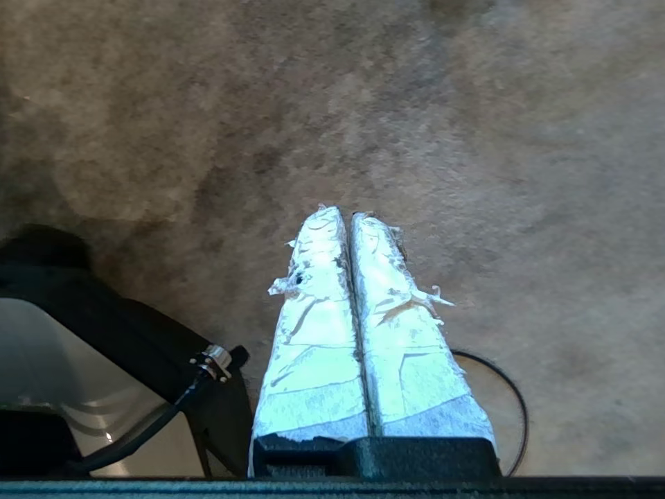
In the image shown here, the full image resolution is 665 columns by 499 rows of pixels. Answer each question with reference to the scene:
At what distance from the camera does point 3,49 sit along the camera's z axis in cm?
50.5

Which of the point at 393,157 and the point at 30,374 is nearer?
the point at 30,374

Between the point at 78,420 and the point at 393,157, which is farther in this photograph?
the point at 393,157

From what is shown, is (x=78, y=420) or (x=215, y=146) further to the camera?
(x=215, y=146)

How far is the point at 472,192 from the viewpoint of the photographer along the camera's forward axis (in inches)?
22.25

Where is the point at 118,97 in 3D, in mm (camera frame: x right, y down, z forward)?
(-258, -182, 523)

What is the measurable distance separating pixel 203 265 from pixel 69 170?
204mm

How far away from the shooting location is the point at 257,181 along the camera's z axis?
553 millimetres

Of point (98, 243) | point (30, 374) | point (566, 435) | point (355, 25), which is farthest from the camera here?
point (566, 435)

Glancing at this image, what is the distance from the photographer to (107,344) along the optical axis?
35.0 centimetres

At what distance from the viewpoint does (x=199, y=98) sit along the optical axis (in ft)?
1.72

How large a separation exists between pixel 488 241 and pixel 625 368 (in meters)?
0.29

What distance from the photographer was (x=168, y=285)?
588 millimetres

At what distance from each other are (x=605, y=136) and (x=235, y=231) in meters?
0.47

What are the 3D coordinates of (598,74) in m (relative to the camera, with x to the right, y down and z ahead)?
(0.307, -0.202, 0.533)

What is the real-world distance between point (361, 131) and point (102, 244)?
0.36 meters

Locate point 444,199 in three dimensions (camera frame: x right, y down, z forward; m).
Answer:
(0.138, -0.061, 0.566)

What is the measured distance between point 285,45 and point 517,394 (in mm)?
567

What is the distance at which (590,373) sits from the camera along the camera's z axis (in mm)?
649

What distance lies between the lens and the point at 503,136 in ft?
1.80

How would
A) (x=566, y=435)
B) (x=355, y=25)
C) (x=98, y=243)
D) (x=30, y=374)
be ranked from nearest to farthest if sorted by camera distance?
1. (x=30, y=374)
2. (x=355, y=25)
3. (x=98, y=243)
4. (x=566, y=435)

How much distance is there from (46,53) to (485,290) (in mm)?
618

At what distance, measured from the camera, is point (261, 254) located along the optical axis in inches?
22.77
